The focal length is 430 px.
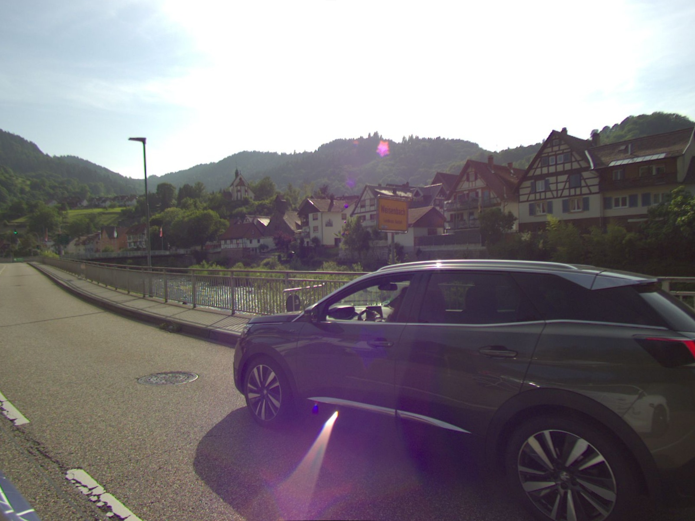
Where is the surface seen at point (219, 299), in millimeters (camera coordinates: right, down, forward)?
(-3702, 1096, 12363)

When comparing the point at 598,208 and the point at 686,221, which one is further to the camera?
the point at 598,208

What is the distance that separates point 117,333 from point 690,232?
38650 millimetres

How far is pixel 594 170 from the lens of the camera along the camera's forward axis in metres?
44.9

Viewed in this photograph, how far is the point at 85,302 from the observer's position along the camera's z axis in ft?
60.7

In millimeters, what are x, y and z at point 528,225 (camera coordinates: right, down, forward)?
(21291, -3966, 51736)

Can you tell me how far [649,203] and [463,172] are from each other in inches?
942

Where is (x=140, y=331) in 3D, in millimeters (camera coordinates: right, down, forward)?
(-5457, 1799, 11228)

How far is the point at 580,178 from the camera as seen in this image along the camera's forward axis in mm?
47206

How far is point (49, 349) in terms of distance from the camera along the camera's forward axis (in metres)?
8.33

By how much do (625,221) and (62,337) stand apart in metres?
49.2

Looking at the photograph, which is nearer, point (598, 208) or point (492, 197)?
point (598, 208)

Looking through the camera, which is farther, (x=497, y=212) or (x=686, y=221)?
(x=497, y=212)

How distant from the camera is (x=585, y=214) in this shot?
4690 centimetres

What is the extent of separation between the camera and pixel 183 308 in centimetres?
1442

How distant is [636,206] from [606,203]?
271cm

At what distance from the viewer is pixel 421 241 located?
203 ft

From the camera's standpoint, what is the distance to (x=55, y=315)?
1414 centimetres

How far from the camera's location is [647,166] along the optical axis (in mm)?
41856

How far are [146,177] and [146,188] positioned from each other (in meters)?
0.42

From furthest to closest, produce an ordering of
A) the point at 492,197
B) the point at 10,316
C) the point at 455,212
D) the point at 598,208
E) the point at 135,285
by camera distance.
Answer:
1. the point at 455,212
2. the point at 492,197
3. the point at 598,208
4. the point at 135,285
5. the point at 10,316

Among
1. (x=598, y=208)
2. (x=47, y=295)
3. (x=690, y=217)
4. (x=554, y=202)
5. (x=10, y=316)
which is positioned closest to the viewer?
(x=10, y=316)

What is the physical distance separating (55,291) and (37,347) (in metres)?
20.0
